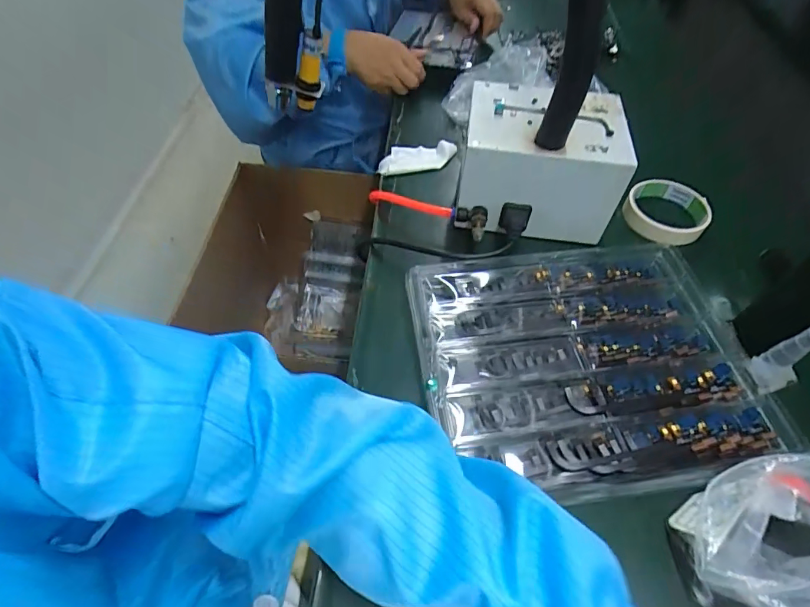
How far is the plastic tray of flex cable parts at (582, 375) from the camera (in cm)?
38.7
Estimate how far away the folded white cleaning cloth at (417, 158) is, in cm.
57.1
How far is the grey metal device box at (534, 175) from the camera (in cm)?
48.5
